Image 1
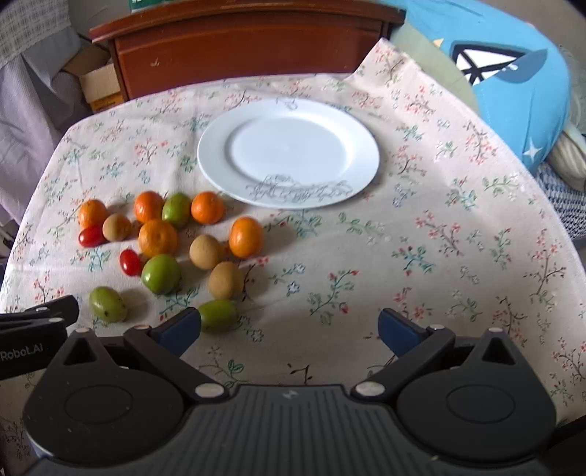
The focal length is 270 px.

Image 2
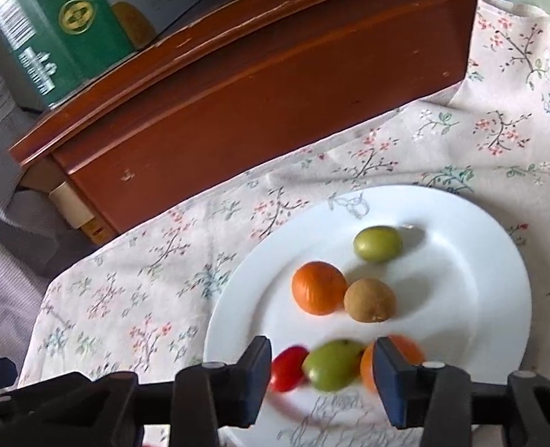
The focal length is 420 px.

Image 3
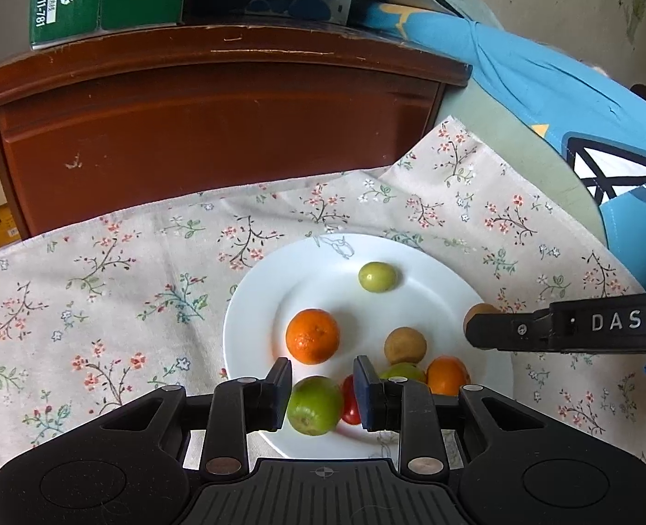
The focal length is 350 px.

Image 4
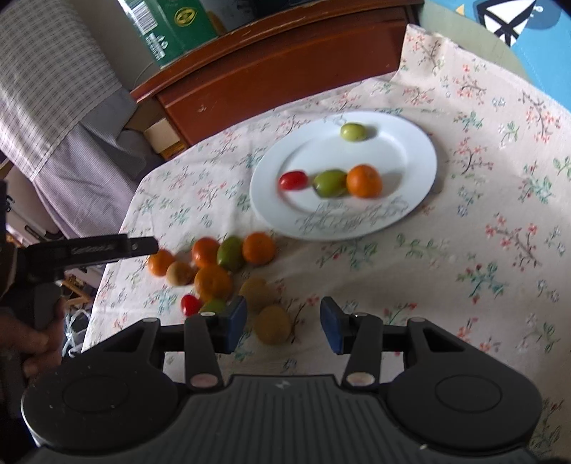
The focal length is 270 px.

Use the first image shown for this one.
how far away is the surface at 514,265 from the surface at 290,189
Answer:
25.9cm
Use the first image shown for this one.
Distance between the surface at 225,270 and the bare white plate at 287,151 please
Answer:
16.7cm
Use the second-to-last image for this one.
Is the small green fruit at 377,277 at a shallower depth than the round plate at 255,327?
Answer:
no
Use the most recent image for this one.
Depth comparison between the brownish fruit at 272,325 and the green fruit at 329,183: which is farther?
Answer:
the green fruit
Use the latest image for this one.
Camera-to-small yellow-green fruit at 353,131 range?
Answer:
28.0cm
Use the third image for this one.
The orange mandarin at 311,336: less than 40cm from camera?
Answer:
yes
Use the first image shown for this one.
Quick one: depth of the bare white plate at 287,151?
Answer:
29.5cm
